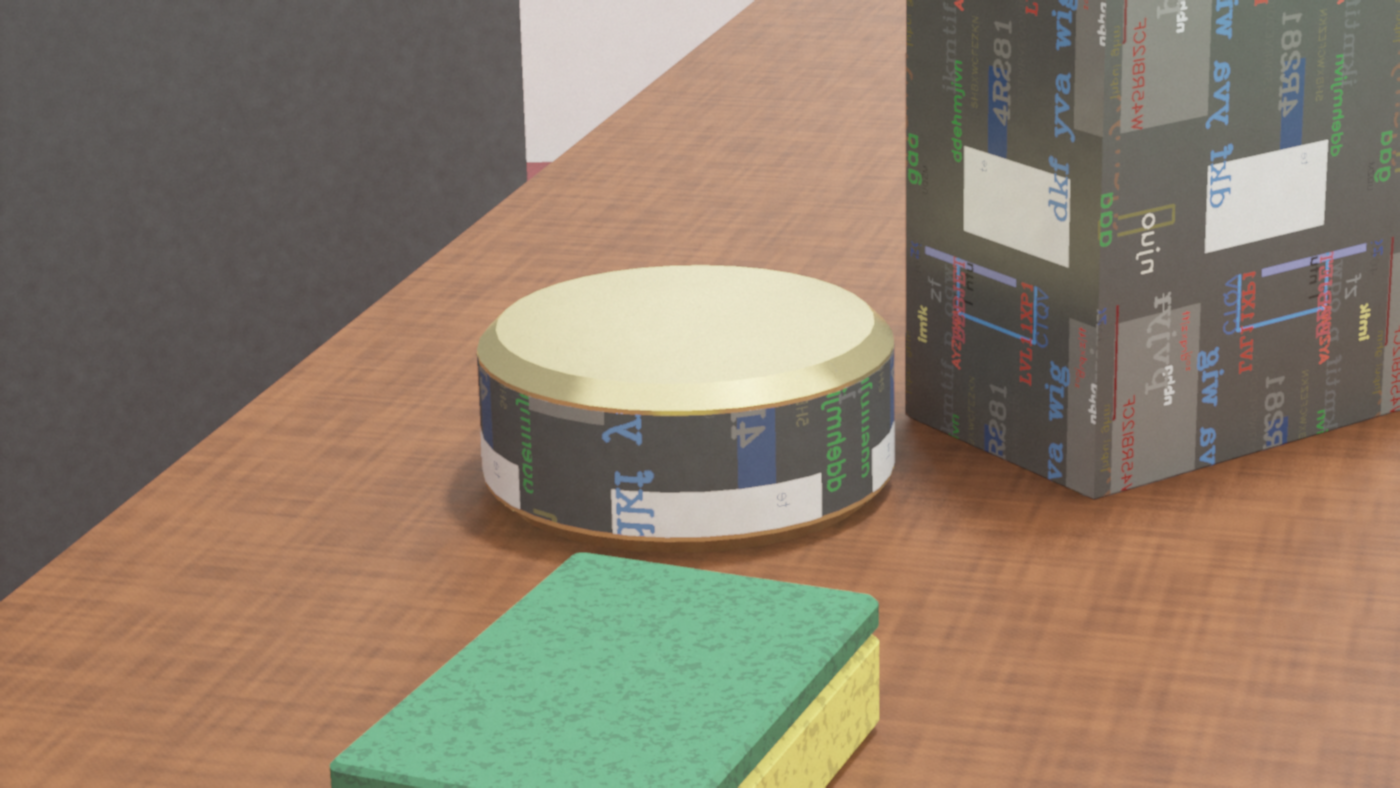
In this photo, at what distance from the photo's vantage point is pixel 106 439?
1079mm

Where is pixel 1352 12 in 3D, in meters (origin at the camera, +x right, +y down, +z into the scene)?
(0.133, -0.078, 0.597)

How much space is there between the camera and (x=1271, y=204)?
23.57 inches

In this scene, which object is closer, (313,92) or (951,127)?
(951,127)

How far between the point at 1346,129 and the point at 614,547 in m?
0.175

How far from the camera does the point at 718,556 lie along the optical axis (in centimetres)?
57.1

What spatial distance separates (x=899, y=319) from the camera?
2.321ft

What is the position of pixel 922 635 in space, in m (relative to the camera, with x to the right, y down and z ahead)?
(0.040, 0.044, 0.534)

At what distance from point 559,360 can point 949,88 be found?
101 mm

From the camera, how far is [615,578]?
1.639 ft

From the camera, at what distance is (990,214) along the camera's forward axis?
1.975 ft

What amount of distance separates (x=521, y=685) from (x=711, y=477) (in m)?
0.111

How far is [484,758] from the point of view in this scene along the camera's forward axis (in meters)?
0.437

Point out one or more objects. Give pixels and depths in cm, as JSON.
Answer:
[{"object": "can", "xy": [687, 407], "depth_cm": 55.9}]

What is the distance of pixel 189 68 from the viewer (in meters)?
1.123

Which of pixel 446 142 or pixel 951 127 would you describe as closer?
pixel 951 127

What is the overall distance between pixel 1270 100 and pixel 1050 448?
8.3cm
